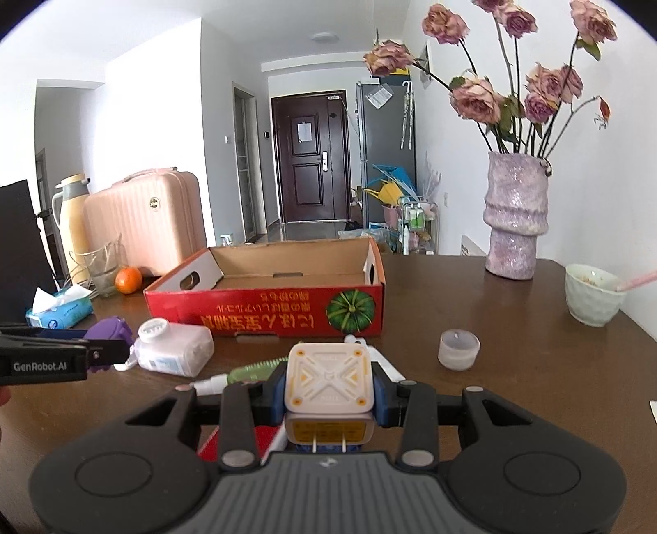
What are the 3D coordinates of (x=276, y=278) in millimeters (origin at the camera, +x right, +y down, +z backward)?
(-103, -35, -584)

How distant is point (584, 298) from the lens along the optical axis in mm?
335

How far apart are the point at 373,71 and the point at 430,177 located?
2.036 metres

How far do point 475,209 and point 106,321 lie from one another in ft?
4.739

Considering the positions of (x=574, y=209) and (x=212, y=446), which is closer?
(x=212, y=446)

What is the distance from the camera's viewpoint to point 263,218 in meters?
4.149

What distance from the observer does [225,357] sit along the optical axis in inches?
13.87

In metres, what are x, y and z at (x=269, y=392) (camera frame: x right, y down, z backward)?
(-0.021, 0.033, -0.100)

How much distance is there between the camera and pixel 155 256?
1.974 feet

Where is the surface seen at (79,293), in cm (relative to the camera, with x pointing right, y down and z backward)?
(-48.1, -0.5, -44.1)

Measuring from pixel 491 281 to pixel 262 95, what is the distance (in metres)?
4.626

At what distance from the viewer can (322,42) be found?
2.989 metres

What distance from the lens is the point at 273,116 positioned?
420.6 centimetres

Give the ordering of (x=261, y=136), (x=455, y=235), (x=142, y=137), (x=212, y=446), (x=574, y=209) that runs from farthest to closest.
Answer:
(x=261, y=136) → (x=142, y=137) → (x=455, y=235) → (x=574, y=209) → (x=212, y=446)

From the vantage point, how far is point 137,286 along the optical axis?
0.571 metres

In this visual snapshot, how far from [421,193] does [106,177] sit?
3424mm

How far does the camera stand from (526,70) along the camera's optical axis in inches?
22.56

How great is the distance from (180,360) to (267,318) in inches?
4.80

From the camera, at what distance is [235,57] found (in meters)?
2.765

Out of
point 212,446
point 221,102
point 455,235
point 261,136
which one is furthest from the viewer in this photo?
point 261,136

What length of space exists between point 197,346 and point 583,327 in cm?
53.7

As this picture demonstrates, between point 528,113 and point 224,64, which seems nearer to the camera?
point 528,113
